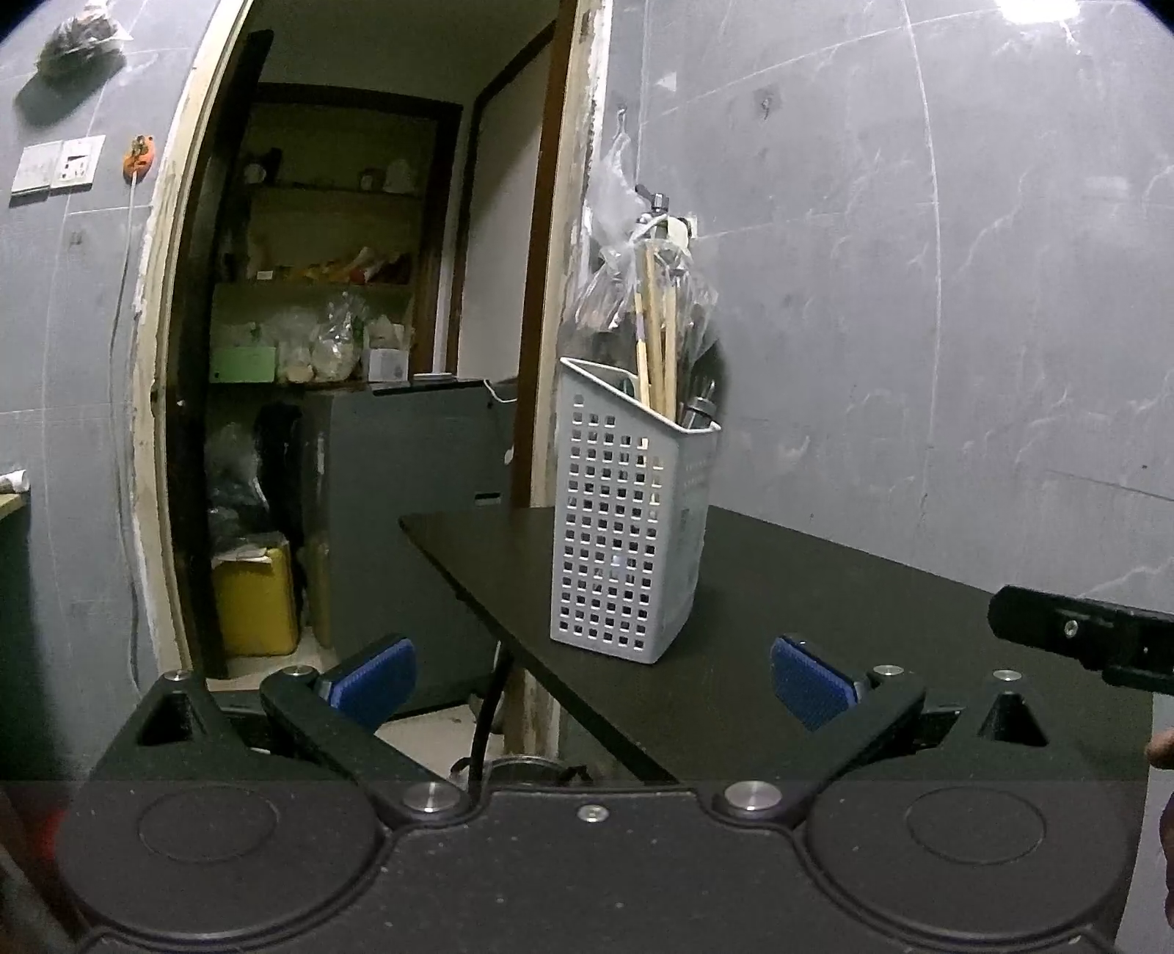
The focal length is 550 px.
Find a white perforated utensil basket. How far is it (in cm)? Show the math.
Position in the image: (632, 529)
Endpoints: (599, 653), (639, 400)
Apparent size = √((639 − 599)² + (653 − 400)²) = 256 px
True size ≈ 15.4 cm
Distance from the camera = focal length × true size / apparent size = 550 × 15.4 / 256 = 33.1 cm
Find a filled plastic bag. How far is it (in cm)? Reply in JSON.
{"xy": [604, 301], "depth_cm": 70.5}
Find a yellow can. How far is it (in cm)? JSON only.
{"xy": [254, 606], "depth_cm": 147.3}
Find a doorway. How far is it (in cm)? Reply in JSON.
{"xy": [353, 368], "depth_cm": 191.2}
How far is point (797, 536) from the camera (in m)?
0.676
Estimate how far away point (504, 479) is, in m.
1.406
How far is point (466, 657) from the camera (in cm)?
143.4
